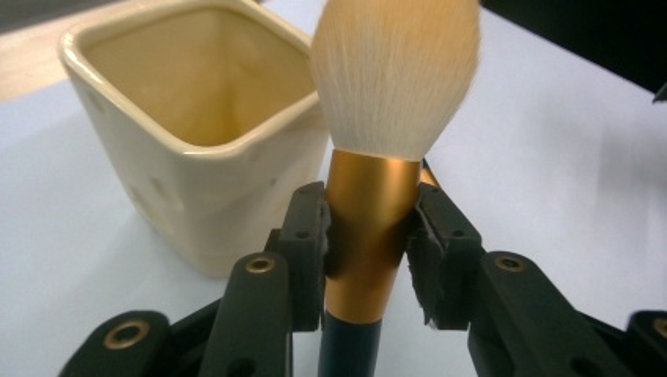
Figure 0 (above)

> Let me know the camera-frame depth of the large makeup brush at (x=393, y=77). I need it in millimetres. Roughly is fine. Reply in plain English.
The depth is 66 mm.
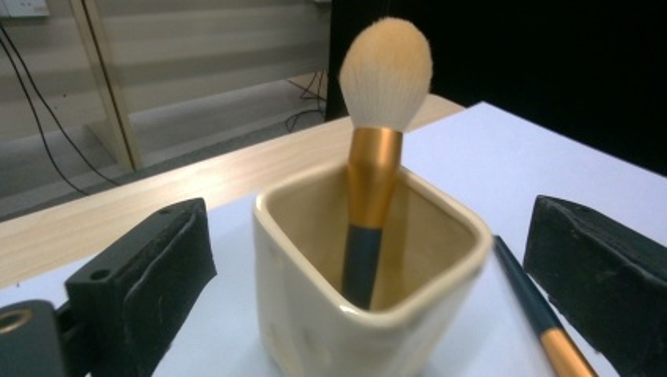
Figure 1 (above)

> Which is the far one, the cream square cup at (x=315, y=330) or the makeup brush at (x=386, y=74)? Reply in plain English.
The makeup brush.
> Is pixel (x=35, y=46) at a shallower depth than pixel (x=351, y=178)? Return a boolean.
False
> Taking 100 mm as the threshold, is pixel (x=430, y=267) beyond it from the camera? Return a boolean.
True
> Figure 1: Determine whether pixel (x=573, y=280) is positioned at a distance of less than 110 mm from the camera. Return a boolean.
True
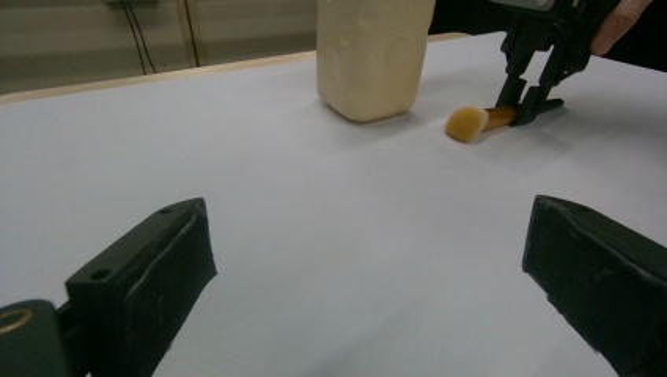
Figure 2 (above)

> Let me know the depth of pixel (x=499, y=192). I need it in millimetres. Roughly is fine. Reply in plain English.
Its depth is about 247 mm.
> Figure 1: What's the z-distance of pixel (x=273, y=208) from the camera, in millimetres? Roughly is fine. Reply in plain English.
Pixel (x=273, y=208) sits about 150 mm away.
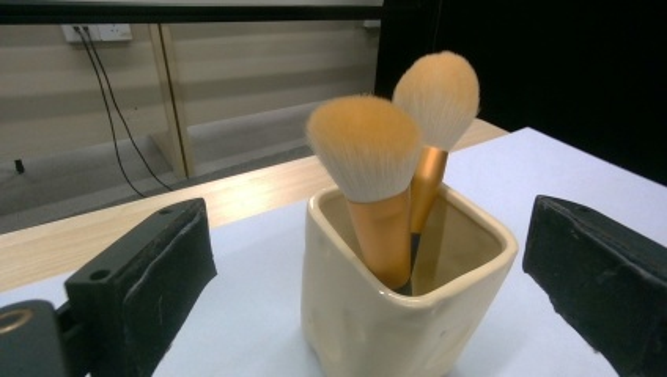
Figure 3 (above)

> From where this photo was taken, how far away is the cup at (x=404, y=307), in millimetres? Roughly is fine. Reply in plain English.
It's roughly 124 mm from the lens.
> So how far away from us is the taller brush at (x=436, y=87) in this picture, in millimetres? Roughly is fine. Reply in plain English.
Roughly 164 mm.
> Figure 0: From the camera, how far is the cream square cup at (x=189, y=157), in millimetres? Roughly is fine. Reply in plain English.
It's roughly 100 mm from the lens.
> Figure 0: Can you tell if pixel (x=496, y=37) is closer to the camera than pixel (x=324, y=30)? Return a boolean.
False
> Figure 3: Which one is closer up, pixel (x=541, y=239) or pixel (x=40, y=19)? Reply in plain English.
Pixel (x=541, y=239) is closest.
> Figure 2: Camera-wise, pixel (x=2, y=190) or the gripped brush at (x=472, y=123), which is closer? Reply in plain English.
Pixel (x=2, y=190) is in front.
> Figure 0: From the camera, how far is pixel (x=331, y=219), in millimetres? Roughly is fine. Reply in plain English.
86 mm, roughly.
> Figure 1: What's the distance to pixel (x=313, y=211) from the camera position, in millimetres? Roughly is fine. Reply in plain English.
Pixel (x=313, y=211) sits about 172 mm away.
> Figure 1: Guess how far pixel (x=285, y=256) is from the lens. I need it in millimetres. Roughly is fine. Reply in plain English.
It's 123 mm away.
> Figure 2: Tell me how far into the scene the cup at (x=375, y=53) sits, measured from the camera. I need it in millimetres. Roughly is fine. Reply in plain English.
It's 276 mm away.
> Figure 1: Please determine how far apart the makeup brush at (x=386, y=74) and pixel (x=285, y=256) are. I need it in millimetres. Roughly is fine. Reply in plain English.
Around 85 mm.
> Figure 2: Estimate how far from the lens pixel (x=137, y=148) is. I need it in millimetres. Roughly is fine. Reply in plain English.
About 271 mm from the camera.
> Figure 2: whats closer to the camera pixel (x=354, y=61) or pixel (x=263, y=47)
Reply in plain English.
The nearer one is pixel (x=354, y=61).
